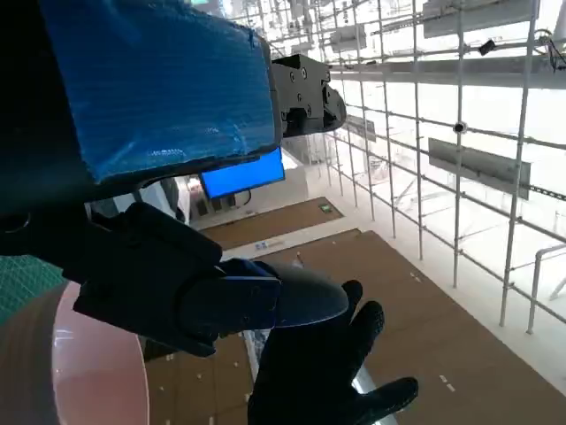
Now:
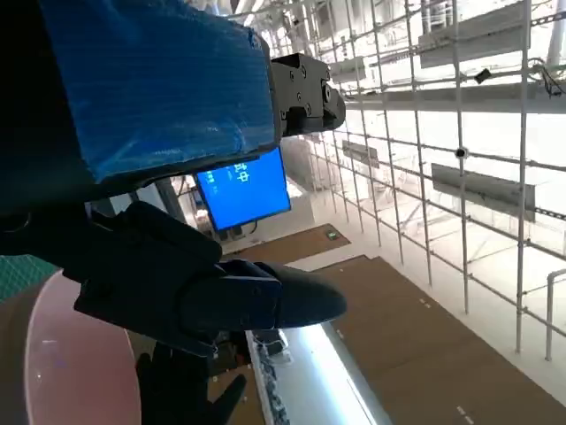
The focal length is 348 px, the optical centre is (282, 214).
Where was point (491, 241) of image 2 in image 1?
[483, 218]
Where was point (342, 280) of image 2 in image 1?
[335, 253]
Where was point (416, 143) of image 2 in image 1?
[415, 117]
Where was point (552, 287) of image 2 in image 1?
[539, 264]
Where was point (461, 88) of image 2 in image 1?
[463, 60]
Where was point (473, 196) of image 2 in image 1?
[468, 172]
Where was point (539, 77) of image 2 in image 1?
[545, 50]
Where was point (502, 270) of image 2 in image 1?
[492, 246]
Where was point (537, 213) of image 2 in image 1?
[531, 191]
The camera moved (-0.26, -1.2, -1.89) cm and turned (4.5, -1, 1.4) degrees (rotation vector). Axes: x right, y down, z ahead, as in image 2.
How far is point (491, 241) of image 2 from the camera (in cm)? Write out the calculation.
Same point in image 1: (483, 218)
Lens distortion: small
With the camera's turn undone = (483, 218) rotated by (-4.5, 1, -1.4) degrees = (492, 241)
Disparity in x = 492 - 491 = 1 px, too small to triangulate
Estimated depth ≈ 299.2 cm
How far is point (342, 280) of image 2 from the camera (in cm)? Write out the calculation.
Same point in image 1: (335, 253)
Lens distortion: small
With the camera's turn undone = (335, 253) rotated by (-4.5, 1, -1.4) degrees = (343, 280)
Disparity in x = 343 - 342 = 1 px, too small to triangulate
Estimated depth ≈ 371.1 cm
